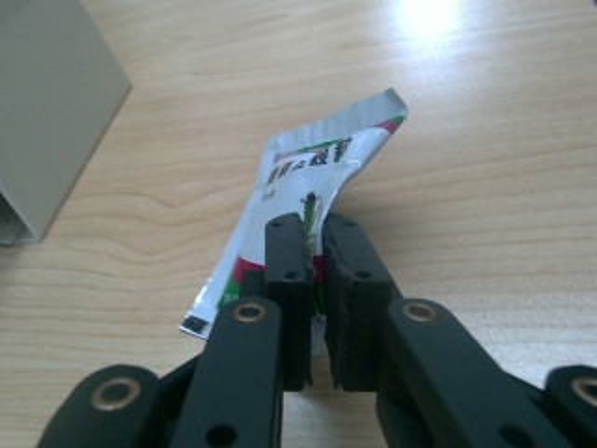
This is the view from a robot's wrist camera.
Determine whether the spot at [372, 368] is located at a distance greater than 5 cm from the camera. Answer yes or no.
yes
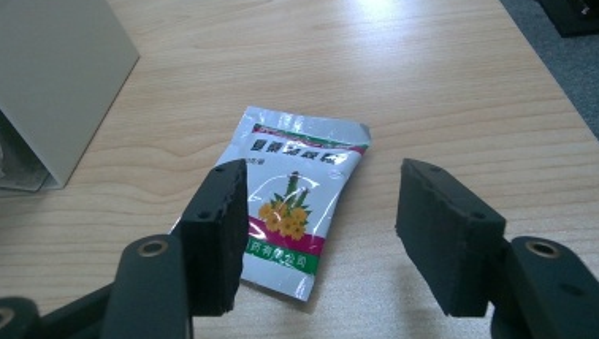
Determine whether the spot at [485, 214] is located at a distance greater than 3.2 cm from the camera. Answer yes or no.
yes
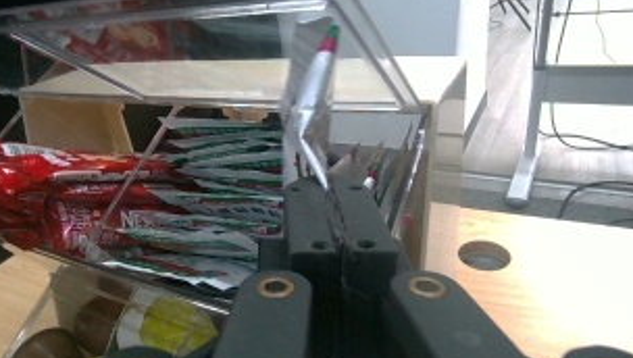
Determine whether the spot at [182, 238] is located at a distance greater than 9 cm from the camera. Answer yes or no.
yes
